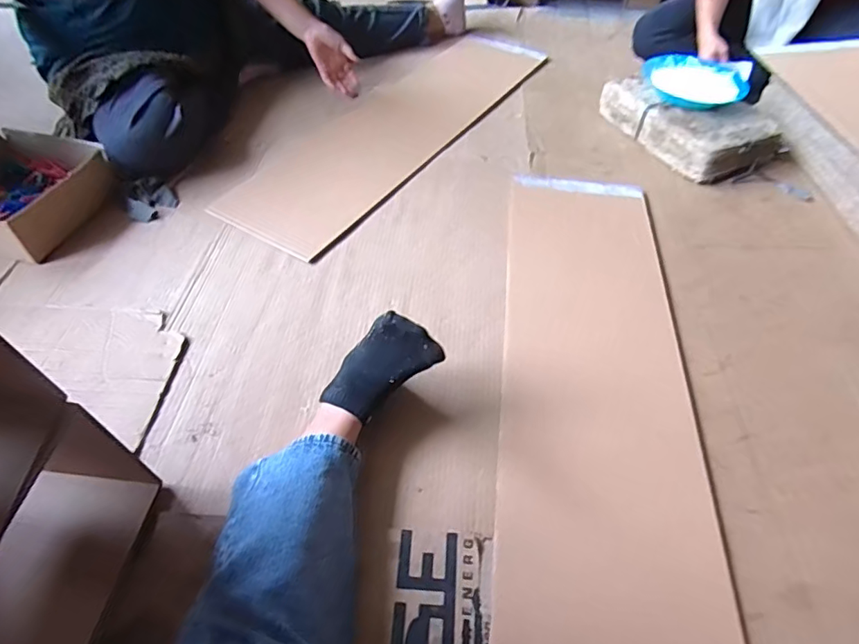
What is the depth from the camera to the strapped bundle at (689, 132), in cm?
113.9
